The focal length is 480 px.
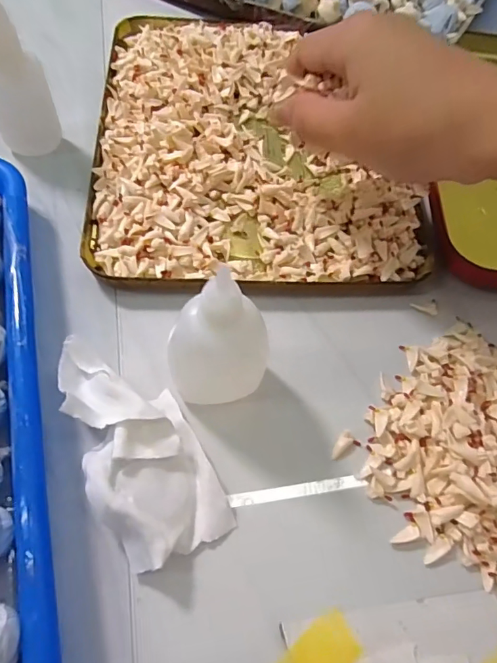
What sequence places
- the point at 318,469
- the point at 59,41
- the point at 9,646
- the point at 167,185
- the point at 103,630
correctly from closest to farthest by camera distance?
the point at 9,646
the point at 103,630
the point at 318,469
the point at 167,185
the point at 59,41

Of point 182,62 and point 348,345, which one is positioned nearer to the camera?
point 348,345

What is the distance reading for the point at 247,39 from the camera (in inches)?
13.79

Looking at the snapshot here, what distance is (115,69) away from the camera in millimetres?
334

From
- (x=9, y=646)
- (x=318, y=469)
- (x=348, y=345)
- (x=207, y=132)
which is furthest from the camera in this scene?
(x=207, y=132)

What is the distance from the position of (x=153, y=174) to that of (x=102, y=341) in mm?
108

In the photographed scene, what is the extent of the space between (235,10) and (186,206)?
0.675ft

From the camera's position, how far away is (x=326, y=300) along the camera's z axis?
0.882 feet

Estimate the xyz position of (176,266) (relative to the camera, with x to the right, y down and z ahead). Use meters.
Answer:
(-0.039, -0.035, 0.260)

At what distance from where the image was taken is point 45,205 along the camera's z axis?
0.289 metres

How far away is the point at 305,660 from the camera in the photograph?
0.617ft

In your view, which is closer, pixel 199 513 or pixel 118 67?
pixel 199 513

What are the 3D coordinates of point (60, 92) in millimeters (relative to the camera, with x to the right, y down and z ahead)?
(-133, -170, 338)

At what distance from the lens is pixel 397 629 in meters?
0.196

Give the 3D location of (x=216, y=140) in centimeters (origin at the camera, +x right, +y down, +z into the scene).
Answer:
(-2.1, -12.6, 31.3)

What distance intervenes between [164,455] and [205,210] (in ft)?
0.492

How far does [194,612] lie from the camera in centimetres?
19.6

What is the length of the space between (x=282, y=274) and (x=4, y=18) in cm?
19.6

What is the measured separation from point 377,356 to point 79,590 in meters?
0.179

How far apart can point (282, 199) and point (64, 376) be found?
0.164 metres

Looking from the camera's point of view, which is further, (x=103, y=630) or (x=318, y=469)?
(x=318, y=469)

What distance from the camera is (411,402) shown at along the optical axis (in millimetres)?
237

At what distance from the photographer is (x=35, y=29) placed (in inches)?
14.18
